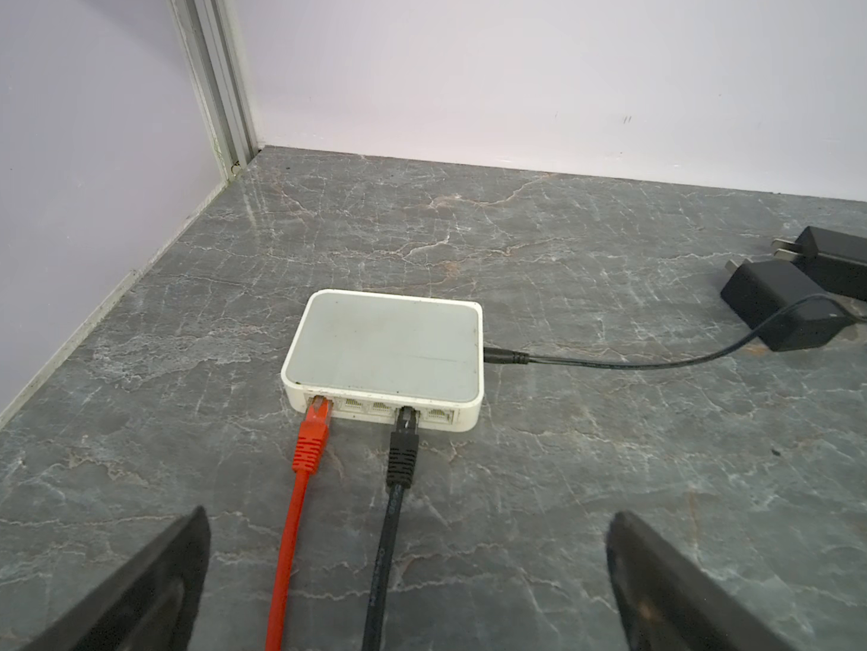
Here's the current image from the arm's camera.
fingertips to the plug located at (858, 266), forward component along the approach axis only in cm? -> roughly 17.7cm
The plug located at (858, 266) - right of the hand or not? Return a boolean. -> true
Can you confirm the jaws are lined up with the small white plastic switch box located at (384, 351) to within 1cm? Return a boolean. -> false
